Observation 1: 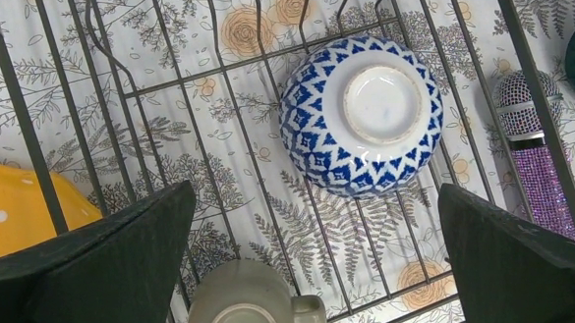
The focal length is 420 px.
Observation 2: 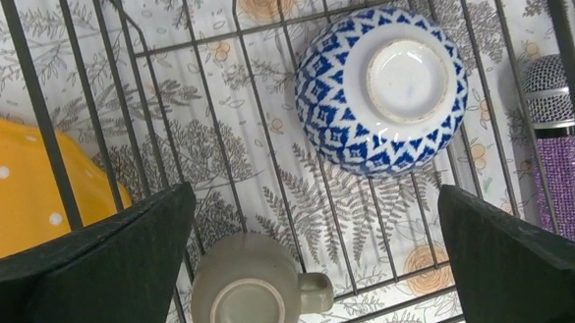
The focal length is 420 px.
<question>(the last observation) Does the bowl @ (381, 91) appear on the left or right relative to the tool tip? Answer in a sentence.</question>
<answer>To line up with the bowl @ (381, 91), the gripper must shift right.</answer>
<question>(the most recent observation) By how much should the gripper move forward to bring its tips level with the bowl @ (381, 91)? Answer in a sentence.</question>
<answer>Along where the gripper points, the separation between its tips and the bowl @ (381, 91) is 0.091m.</answer>
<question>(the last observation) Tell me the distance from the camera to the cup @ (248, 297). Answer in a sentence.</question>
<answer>Along the camera's viewing axis, the cup @ (248, 297) is 0.223m out.</answer>
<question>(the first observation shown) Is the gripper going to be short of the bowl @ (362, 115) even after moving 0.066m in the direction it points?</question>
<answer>yes</answer>
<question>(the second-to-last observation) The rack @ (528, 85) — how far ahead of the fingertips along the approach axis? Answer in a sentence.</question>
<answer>Depth-wise, along the approach, the rack @ (528, 85) lies in front of the fingers by 0.095m.</answer>
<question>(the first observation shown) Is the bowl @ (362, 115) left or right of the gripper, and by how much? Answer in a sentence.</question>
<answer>The side offset from the fingertips to the bowl @ (362, 115) works out to 0.028m to the right.</answer>
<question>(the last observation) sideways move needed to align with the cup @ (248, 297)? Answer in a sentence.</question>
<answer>The side-to-side move that centers the gripper on the cup @ (248, 297) is 0.035m to the left.</answer>
